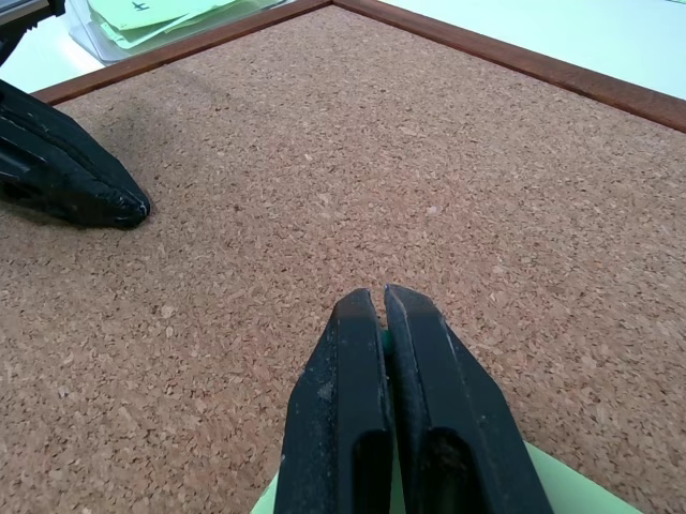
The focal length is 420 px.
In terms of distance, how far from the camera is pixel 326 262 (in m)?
0.12

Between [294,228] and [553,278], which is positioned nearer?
[553,278]

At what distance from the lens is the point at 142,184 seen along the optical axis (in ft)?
0.52

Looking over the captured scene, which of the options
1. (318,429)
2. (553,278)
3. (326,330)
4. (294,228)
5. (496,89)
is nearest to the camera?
(318,429)

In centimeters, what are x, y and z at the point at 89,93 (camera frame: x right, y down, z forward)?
(-12.6, -8.4, 21.3)

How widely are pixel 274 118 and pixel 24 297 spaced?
0.370ft

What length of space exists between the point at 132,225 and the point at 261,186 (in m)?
0.04

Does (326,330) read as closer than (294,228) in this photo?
Yes

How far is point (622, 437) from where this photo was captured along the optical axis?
8.7cm

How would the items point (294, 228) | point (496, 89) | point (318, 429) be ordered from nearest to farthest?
1. point (318, 429)
2. point (294, 228)
3. point (496, 89)

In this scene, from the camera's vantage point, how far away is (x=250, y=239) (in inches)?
5.25

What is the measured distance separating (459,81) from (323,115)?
0.07 metres

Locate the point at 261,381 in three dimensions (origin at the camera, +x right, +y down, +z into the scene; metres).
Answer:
(-0.018, 0.030, 0.101)

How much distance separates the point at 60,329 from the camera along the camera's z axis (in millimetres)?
116

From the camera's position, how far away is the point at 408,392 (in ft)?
0.22

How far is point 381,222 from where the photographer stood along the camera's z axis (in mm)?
133

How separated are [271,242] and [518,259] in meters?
0.07

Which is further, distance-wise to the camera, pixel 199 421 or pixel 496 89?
pixel 496 89

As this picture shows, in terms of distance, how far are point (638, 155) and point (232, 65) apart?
0.19 meters

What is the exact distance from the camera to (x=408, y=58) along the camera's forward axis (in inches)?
8.23

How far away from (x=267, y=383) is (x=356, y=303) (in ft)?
0.10

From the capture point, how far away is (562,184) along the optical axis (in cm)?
13.9

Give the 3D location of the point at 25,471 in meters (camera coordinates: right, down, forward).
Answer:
(-0.068, 0.047, 0.092)
